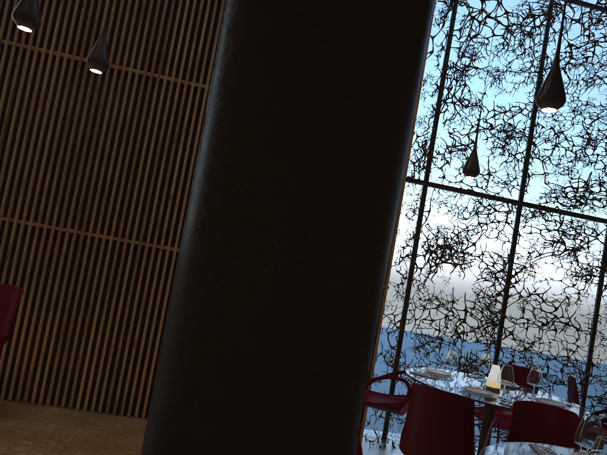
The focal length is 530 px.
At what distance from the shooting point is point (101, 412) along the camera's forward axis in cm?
577

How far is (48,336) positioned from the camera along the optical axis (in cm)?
577

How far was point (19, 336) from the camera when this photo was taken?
573cm

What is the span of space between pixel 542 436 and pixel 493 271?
3.42m

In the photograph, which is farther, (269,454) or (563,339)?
(563,339)

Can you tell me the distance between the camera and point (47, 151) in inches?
231

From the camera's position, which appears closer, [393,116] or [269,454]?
[269,454]

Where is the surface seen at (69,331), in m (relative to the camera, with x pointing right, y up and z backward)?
(-2.58, -1.14, -5.75)

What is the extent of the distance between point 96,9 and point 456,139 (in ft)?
15.4

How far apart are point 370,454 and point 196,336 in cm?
595

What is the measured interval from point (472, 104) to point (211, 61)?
333 cm

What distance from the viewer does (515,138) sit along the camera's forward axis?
7.18 meters

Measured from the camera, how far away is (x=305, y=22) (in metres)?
0.63

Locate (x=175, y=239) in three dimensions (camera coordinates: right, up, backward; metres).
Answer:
(-1.46, -0.14, -6.03)

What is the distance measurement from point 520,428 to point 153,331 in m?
3.92

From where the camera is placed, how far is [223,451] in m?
0.59

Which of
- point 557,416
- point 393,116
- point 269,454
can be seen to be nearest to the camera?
point 269,454

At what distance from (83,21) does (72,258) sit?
2.69 metres

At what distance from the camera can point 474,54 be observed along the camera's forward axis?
23.0ft

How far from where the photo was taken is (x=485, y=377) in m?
5.78

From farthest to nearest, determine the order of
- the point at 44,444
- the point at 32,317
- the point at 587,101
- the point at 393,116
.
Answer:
the point at 587,101
the point at 32,317
the point at 44,444
the point at 393,116

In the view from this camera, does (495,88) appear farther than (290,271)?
Yes

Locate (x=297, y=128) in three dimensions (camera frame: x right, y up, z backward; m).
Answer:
(-0.01, 0.12, -0.62)
